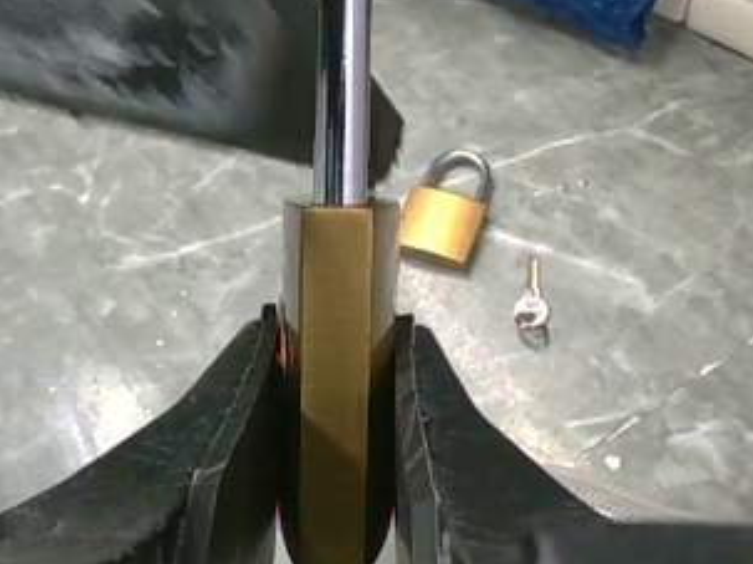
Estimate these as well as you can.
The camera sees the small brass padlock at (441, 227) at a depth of 44cm.
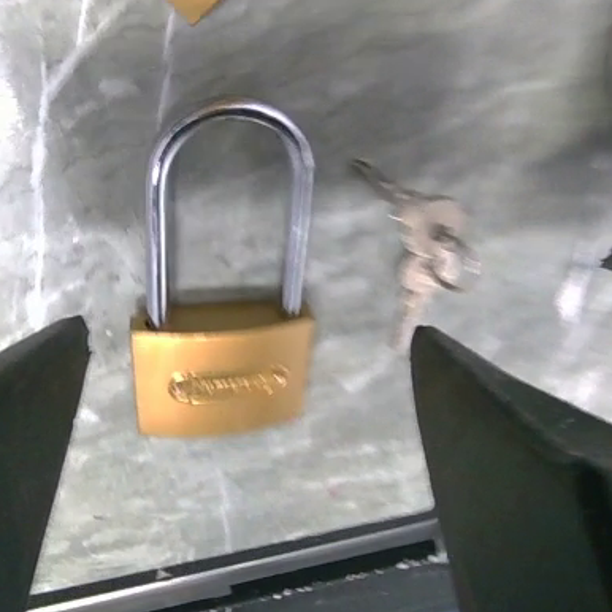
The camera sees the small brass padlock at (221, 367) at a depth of 19cm.
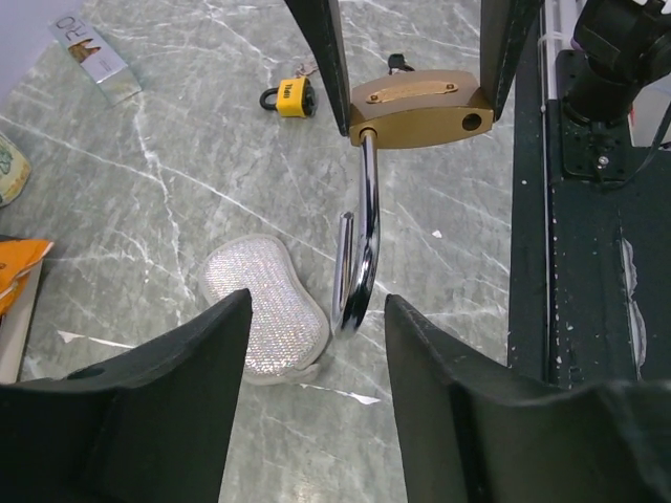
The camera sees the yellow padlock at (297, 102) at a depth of 49cm.
